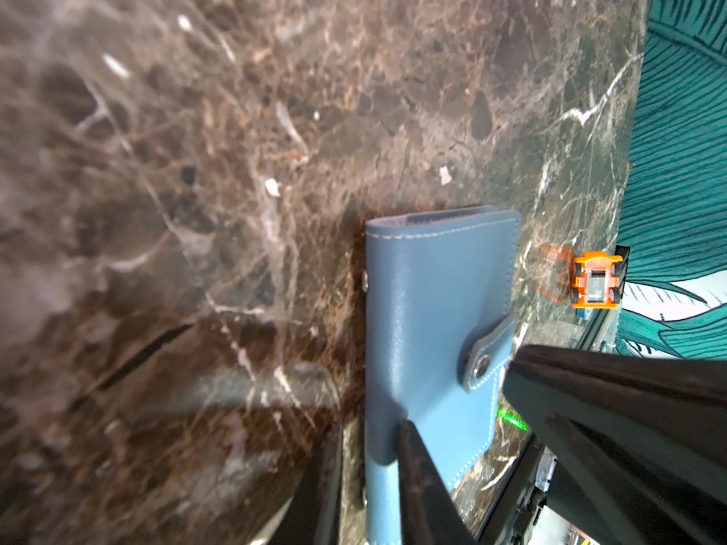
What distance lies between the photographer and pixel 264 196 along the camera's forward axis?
6.8 centimetres

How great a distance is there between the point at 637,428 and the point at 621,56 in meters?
0.278

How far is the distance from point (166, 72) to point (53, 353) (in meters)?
0.047

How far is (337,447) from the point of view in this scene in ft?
0.274

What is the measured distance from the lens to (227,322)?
68 millimetres

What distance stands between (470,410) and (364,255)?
79 mm

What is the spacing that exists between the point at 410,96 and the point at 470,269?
0.054 m

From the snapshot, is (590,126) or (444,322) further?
(590,126)

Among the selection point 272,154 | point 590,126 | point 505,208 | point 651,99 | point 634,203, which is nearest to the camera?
point 272,154

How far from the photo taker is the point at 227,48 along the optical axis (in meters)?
0.057

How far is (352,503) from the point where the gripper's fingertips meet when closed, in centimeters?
3.5

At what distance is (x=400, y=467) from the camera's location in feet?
0.257

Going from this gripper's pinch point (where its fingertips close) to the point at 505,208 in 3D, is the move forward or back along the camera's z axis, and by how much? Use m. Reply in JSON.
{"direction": "forward", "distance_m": 0.051}

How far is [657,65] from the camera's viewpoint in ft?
1.056

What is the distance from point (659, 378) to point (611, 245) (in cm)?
34.0

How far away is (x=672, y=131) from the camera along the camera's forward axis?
1.107 ft

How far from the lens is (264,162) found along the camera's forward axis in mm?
66

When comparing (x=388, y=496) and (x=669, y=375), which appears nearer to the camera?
(x=669, y=375)

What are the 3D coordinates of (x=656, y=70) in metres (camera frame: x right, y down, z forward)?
(0.322, -0.207, 0.324)

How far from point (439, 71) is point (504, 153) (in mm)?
56

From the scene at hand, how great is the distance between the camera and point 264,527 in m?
0.088

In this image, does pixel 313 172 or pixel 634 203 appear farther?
pixel 634 203

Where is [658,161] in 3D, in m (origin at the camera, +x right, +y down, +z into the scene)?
(0.354, -0.125, 0.358)

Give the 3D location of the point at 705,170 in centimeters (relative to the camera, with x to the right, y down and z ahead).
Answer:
(38.4, -10.7, 33.4)

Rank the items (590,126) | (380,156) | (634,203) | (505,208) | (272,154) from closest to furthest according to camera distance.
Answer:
(272,154) → (380,156) → (505,208) → (590,126) → (634,203)

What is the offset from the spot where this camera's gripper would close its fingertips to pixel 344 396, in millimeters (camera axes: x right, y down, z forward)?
(-6, -11, 3)

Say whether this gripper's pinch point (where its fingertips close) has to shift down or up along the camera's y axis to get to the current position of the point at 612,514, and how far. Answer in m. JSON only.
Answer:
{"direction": "down", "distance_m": 0.017}
